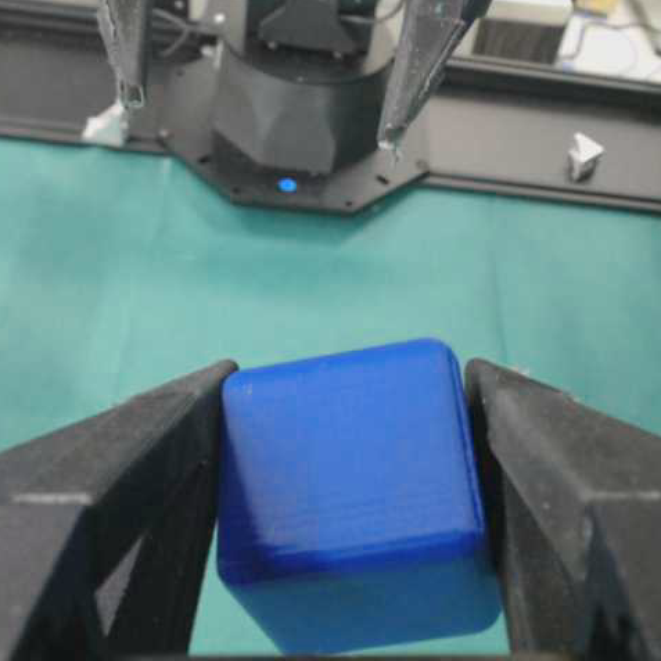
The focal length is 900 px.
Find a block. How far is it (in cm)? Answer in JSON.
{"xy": [351, 481], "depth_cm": 12.4}
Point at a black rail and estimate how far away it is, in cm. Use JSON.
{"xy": [585, 183], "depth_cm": 66.9}
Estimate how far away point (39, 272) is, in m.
0.549
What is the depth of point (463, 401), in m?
0.132
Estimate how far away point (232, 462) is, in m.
0.129
